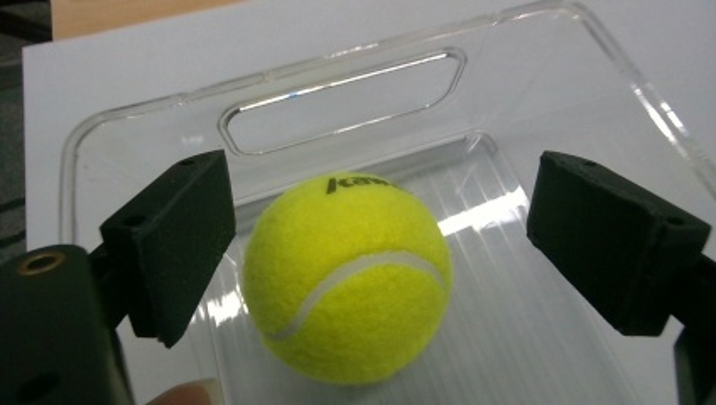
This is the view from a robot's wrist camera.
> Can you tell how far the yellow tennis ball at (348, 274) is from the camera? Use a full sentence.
Judging by eye, the yellow tennis ball at (348, 274) is 9.1 cm from the camera.
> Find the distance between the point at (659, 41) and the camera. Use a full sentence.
Looking through the camera, the point at (659, 41) is about 20.9 cm away.
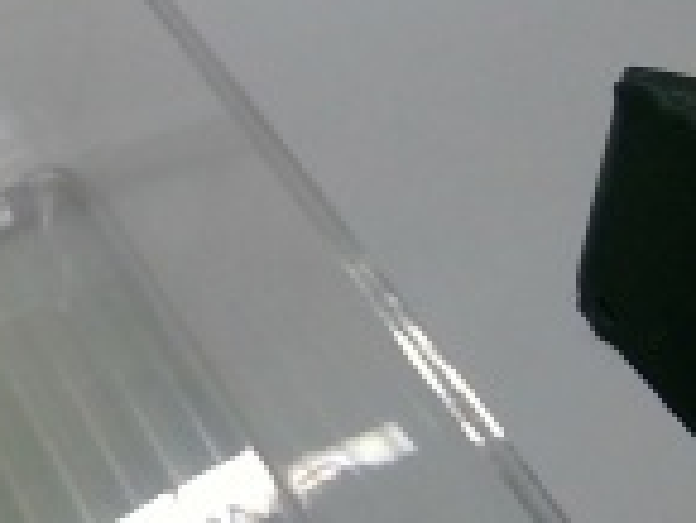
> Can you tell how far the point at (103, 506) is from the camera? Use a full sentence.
Judging by eye, the point at (103, 506) is 20.9 cm from the camera.
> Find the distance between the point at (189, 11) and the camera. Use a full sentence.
Looking through the camera, the point at (189, 11) is about 29.4 cm away.
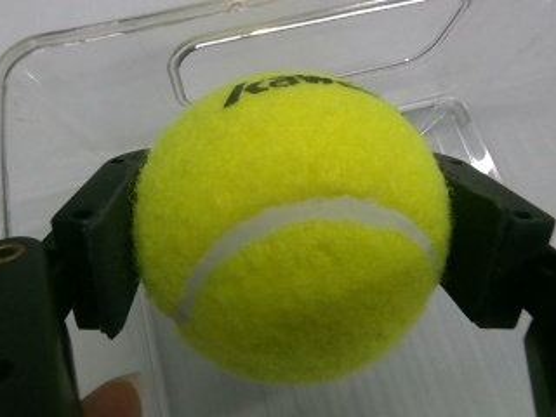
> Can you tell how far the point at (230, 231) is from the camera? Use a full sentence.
Judging by eye, the point at (230, 231) is 6.9 cm from the camera.
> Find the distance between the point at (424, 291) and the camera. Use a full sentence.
Looking through the camera, the point at (424, 291) is about 8.0 cm away.
